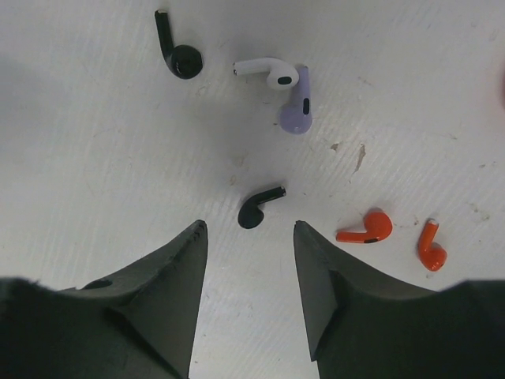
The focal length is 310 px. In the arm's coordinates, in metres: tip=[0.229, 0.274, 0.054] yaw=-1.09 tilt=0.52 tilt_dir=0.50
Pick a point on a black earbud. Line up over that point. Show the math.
Black earbud: at (183, 58)
Spot straight below the gripper: (251, 204)
Error right in the image ≈ -0.033 m
Error up in the image ≈ 0.078 m
Image right, in the arm's axes = (cos(yaw), sin(yaw)) = (cos(-1.09), sin(-1.09)) = (0.462, -0.887)
Image up, in the arm's axes = (-sin(yaw), cos(yaw)) = (0.887, 0.462)
Move = error right × image right + error up × image up = -0.033 × (0.462, -0.887) + 0.078 × (0.887, 0.462) = (0.054, 0.065) m
Target = tip + move = (0.229, 0.274) + (0.054, 0.065) = (0.283, 0.339) m
Distance to move = √(0.054² + 0.065²) = 0.085 m
Lined up before moving (within 0.02 m)? 0.085 ≥ 0.02, so no
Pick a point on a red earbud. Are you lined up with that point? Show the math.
Red earbud: at (377, 223)
Spot straight below the gripper: (251, 204)
Error right in the image ≈ 0.073 m
Error up in the image ≈ -0.011 m
Image right, in the arm's axes = (cos(yaw), sin(yaw)) = (cos(-1.09), sin(-1.09)) = (0.462, -0.887)
Image up, in the arm's axes = (-sin(yaw), cos(yaw)) = (0.887, 0.462)
Move = error right × image right + error up × image up = 0.073 × (0.462, -0.887) + (-0.011) × (0.887, 0.462) = (0.024, -0.070) m
Target = tip + move = (0.229, 0.274) + (0.024, -0.070) = (0.253, 0.204) m
Distance to move = √(0.024² + (-0.070)²) = 0.074 m
Lined up (within 0.02 m)? 0.074 ≥ 0.02, so no
